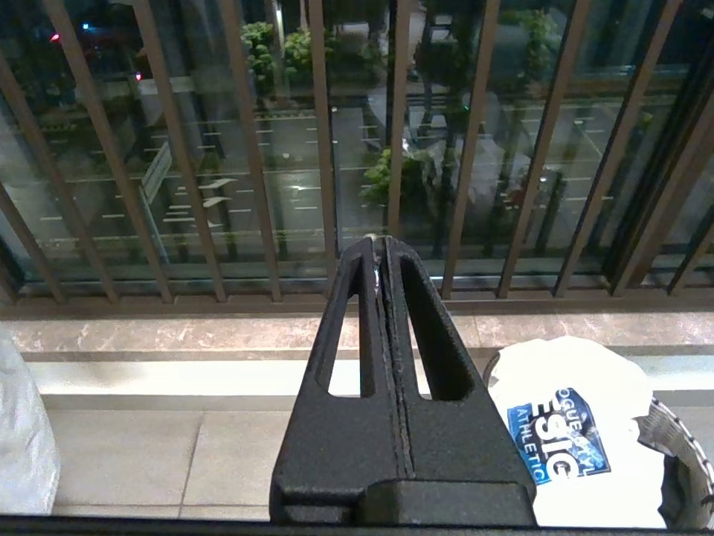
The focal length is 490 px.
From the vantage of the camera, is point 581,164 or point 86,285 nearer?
point 581,164

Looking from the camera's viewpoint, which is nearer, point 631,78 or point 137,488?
point 631,78

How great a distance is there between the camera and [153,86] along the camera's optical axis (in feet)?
2.530

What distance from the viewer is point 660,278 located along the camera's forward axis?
1122 millimetres

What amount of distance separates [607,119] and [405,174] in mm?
349

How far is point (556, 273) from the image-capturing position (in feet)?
3.661

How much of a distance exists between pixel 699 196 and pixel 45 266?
53.24 inches

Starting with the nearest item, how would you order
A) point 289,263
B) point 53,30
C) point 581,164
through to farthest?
point 53,30, point 581,164, point 289,263

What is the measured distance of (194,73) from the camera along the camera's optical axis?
75.5 cm

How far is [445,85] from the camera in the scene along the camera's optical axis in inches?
30.89

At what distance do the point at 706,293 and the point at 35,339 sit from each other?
60.47 inches

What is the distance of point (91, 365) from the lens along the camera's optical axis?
1166mm

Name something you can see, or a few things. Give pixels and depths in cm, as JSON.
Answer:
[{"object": "laundry basket", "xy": [683, 447], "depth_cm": 84.9}, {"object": "white T-shirt", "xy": [572, 424], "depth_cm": 79.1}]

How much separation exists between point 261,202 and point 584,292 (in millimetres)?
747

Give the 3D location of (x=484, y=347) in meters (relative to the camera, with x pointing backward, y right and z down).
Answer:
(-1.078, 0.280, 0.174)

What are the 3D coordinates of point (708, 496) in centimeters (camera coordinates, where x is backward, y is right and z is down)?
(-77.6, 55.1, 35.9)

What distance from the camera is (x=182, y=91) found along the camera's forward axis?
30.69 inches

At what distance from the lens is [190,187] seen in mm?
907
